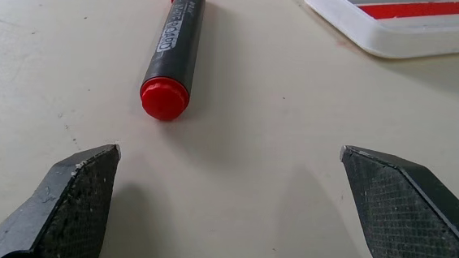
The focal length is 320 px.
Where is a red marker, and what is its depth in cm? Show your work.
Pixel: (175, 50)
Edge pixels: (157, 43), (197, 49)
Apparent size = √((197 − 157)² + (49 − 43)²) = 40 px
Real size ≈ 1.8 cm
Distance from the camera = focal length × real size / apparent size = 320 × 1.8 / 40 = 14.4 cm
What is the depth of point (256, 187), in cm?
11.0
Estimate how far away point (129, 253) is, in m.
0.089
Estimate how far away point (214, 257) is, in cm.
9.2
